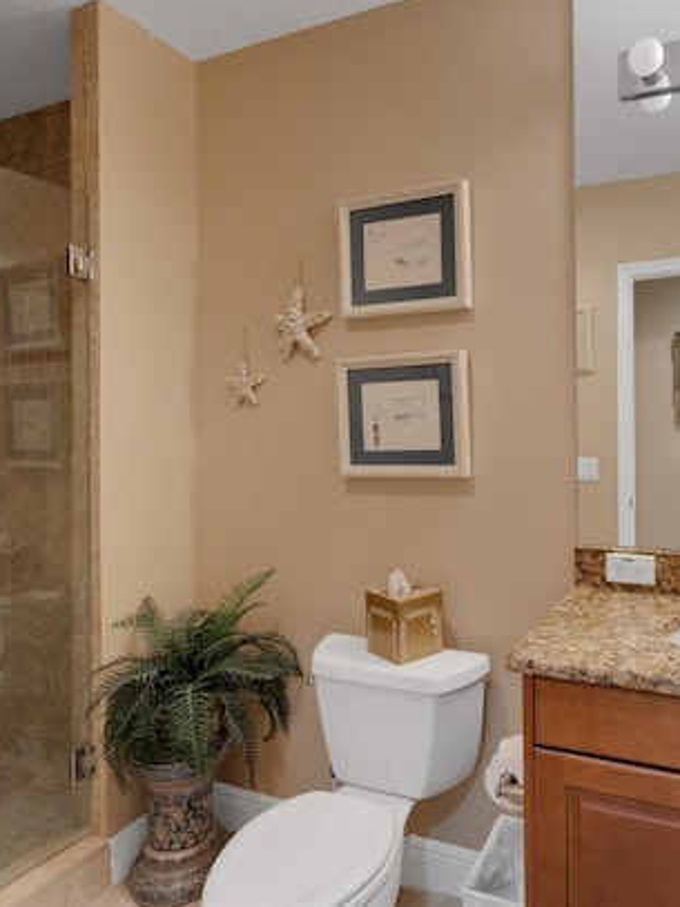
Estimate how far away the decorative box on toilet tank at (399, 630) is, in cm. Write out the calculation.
Opposite edges: (366, 626), (444, 626)
Actual size ≈ 20.3 cm
Size in pixels = 444 - 366 = 78 px
Focal length ≈ 680 px
Distance = focal length · actual size / size in pixels = 680 · 20.3 / 78 = 177.0 cm
